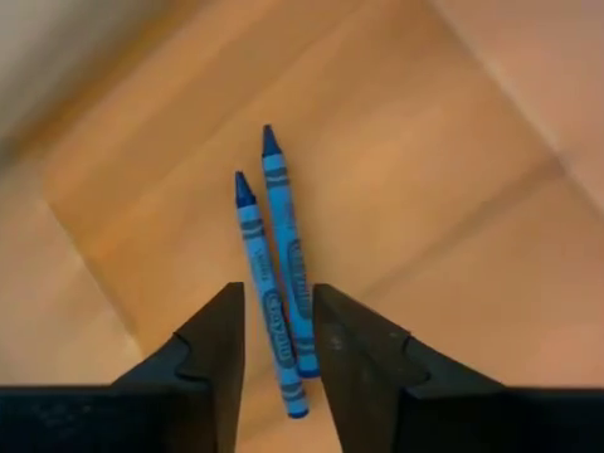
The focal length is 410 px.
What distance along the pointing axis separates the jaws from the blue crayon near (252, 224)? 0.043 m
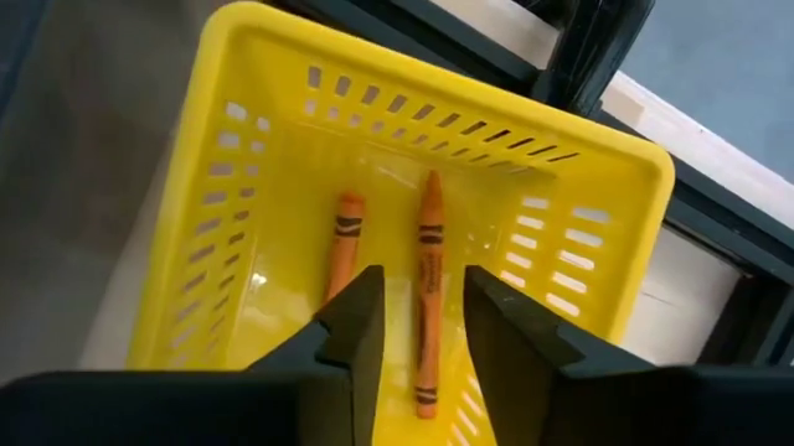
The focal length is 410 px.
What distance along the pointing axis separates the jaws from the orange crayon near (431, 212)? 0.041 m
